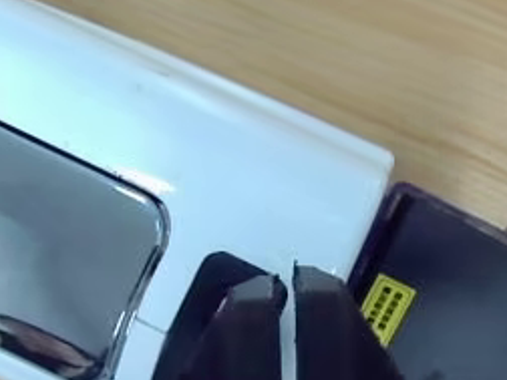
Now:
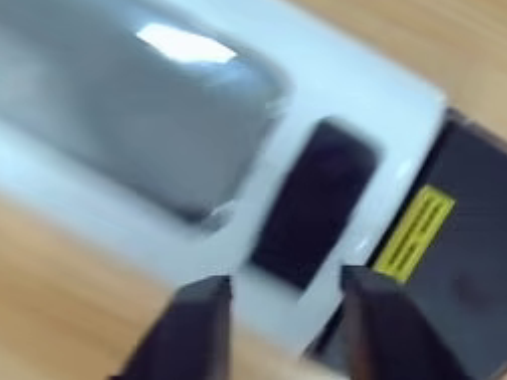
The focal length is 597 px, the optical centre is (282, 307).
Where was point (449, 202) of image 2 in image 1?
[410, 291]
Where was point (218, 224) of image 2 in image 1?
[109, 379]
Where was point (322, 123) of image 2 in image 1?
[208, 261]
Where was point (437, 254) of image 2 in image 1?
[401, 352]
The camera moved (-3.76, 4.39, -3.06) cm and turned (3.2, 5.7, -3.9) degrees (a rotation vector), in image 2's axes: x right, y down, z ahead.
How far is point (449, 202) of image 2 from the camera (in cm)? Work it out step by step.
Match in image 1: (410, 291)
Lens distortion: small
Corrected for the turn = (410, 291) rotated by (-3.2, -5.7, 3.9) degrees = (349, 331)
Shift in y = 331 - 202 = 129 px
Pixels from centre = 331 - 307 = 24 px
Depth = (focal length * move down - pixels from centre * move ahead) / shift = (597 * 4.39 - 24 * (-3.06)) / 129 = (2620.83 - (-73.44)) / 129 = 2694.27 / 129 = 20.9 cm
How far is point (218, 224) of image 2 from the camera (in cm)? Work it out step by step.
Match in image 1: (109, 379)
Lens distortion: small
Corrected for the turn = (109, 379) rotated by (-3.2, -5.7, 3.9) degrees = (35, 402)
Shift in x = 35 - 218 = -183 px
Pixels from centre = 35 - 282 = -247 px
Depth = (focal length * move right - pixels from centre * move ahead) / shift = (597 * (-3.76) - (-247) * (-3.06)) / (-183) = (-2244.72 - 755.82) / (-183) = -3000.54 / (-183) = 16.4 cm
